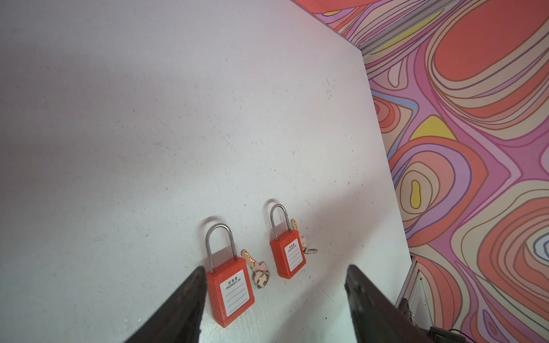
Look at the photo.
1. How far away from the viewer does the spot at pixel x=232, y=157 sit, in cm? No need to be exact. Tell me briefly.
It's about 24 cm away.
2. Can you estimate how far the red plastic padlock seen at x=232, y=292 is from the spot at pixel x=232, y=157, in cm? No need to be exact. Tell me briefly.
Around 14 cm, point to point.
3. Camera distance of the red plastic padlock seen at x=232, y=292, in cm? No need to be exact. Tell me briefly.
About 19 cm.
4. Depth reading at the spot at pixel x=278, y=302, in cm? No need to be exact. Tell me briefly.
The spot at pixel x=278, y=302 sits about 25 cm away.
5. Does the spot at pixel x=478, y=208 sit beyond the 20 cm mark from the camera?
yes
